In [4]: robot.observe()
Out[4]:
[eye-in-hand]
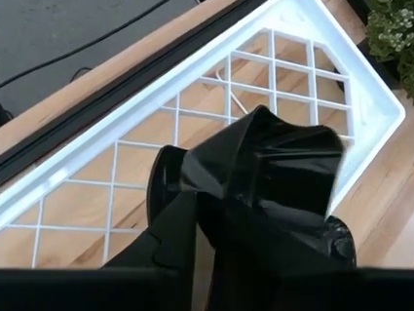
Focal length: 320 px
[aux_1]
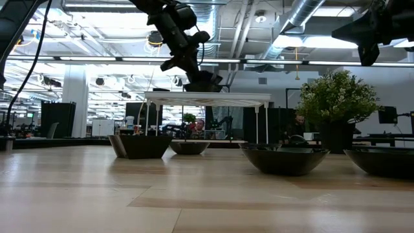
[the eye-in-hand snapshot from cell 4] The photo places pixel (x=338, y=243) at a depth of 14.6 inches.
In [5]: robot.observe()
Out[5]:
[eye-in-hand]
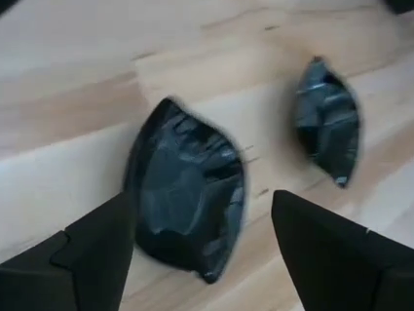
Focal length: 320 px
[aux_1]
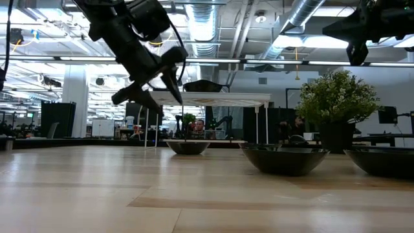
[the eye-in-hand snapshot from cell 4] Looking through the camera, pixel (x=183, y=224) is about 3.1 inches away.
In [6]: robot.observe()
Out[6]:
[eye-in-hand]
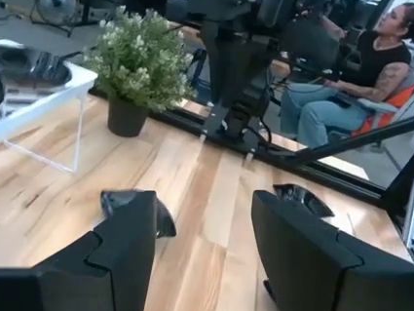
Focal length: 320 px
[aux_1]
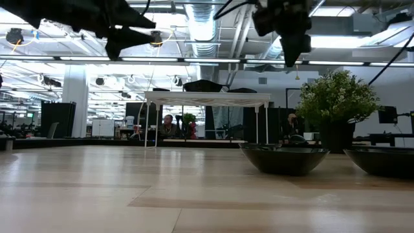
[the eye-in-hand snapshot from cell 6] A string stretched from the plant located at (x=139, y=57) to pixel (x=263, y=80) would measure 10.0 inches.
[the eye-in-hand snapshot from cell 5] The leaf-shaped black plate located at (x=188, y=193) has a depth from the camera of 7.3 inches.
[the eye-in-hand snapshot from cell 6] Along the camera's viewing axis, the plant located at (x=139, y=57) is 19.1 inches out.
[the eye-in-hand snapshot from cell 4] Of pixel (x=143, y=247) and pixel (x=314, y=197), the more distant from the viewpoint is pixel (x=314, y=197).
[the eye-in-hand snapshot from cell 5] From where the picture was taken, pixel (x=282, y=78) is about 11.1 inches away.
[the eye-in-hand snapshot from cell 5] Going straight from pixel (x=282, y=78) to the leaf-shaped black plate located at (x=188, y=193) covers 6.0 inches.
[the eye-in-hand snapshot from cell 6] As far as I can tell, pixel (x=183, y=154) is 24.1 inches from the camera.
